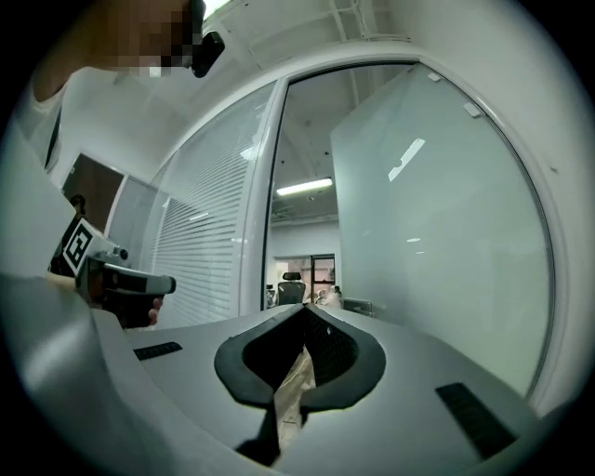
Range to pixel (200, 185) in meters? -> Approximately 0.558 m
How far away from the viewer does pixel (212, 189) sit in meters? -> Approximately 0.499 m
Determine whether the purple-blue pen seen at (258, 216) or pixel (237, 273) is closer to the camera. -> No purple-blue pen in view
